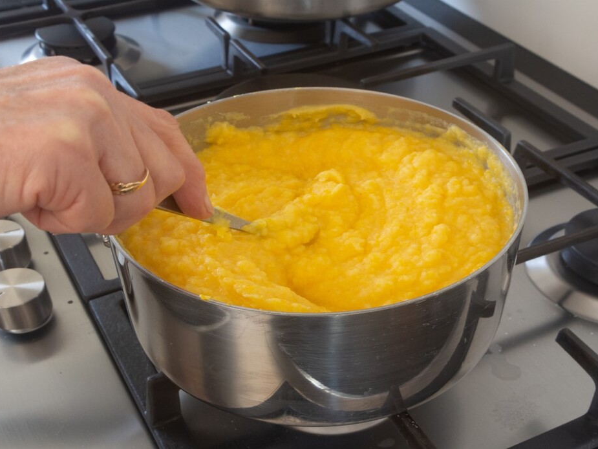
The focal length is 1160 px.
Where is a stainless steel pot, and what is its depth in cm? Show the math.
Pixel: (320, 343)
Endpoints: (144, 346), (509, 273)
Span in pixels = √((509 − 144)² + (346 − 273)²) = 372 px
Actual span ≈ 16.7 cm
Depth = focal length × actual span ÷ span in pixels = 1160 × 16.7 ÷ 372 = 52.1 cm
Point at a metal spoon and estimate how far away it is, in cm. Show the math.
Pixel: (213, 219)
Endpoints: (158, 204), (249, 224)
Span in pixels = √((249 − 158)² + (224 − 204)²) = 93 px
Actual span ≈ 4.7 cm
Depth = focal length × actual span ÷ span in pixels = 1160 × 4.7 ÷ 93 = 58.6 cm
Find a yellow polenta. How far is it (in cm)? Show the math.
Pixel: (331, 213)
Endpoints: (120, 238), (504, 194)
Span in pixels = √((504 − 120)² + (238 − 194)²) = 387 px
Actual span ≈ 20.3 cm
Depth = focal length × actual span ÷ span in pixels = 1160 × 20.3 ÷ 387 = 60.8 cm
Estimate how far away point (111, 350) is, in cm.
60.1
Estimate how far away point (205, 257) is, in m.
0.571
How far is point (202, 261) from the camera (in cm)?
57.0
